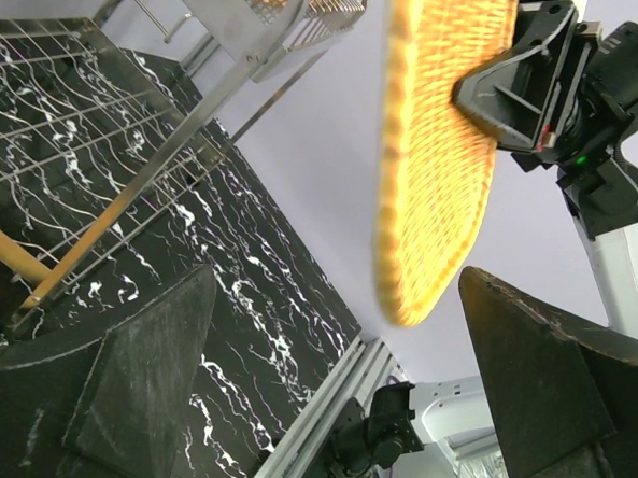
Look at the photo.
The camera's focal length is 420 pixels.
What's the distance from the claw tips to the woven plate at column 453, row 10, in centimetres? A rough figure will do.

Approximately 15 cm

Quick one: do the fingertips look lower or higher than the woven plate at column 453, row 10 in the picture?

Lower

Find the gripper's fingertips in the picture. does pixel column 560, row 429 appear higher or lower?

Lower

